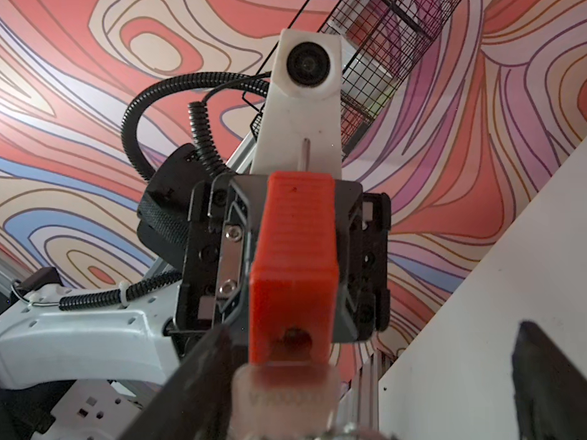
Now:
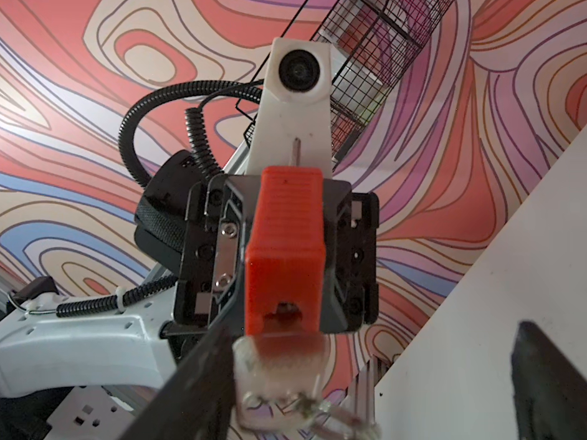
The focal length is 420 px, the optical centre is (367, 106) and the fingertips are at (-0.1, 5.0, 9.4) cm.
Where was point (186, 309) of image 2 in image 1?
[188, 314]
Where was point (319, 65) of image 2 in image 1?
[330, 59]
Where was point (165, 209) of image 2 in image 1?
[168, 205]
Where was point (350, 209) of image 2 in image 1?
[361, 211]
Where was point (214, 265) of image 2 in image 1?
[217, 270]
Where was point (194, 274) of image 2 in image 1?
[197, 277]
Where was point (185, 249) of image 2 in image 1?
[188, 250]
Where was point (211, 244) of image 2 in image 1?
[215, 246]
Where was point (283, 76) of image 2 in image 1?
[291, 70]
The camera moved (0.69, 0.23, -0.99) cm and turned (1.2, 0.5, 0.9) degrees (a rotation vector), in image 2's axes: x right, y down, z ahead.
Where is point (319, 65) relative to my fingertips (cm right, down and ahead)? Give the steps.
Match in image 1: (330, 59)
Lens distortion: small
Without the rotation = (330, 59) rotated by (-1.2, -0.5, -0.9) degrees = (326, 68)
Disparity in x = 326 - 319 = 7 px, too small to triangulate
Estimated depth: about 22.5 cm
Right of the camera: about -2.5 cm
Down from the camera: about -2.0 cm
From the fingertips = (right, down, depth) - fingertips = (-2.5, -2.0, 22.5) - (-0.1, 5.0, 9.4) = (-2.4, -7.0, 13.1) cm
Between the fingers? no
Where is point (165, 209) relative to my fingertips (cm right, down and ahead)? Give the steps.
Match in image 1: (168, 205)
Lens distortion: small
Without the rotation = (168, 205) rotated by (-1.2, -0.5, -0.9) degrees = (164, 218)
Disparity in y = 218 - 209 = 9 px, too small to triangulate
Estimated depth: about 27.3 cm
Right of the camera: about -13.1 cm
Down from the camera: about 6.3 cm
From the fingertips = (right, down, depth) - fingertips = (-13.1, 6.3, 27.3) - (-0.1, 5.0, 9.4) = (-13.0, 1.3, 17.9) cm
Between the fingers? no
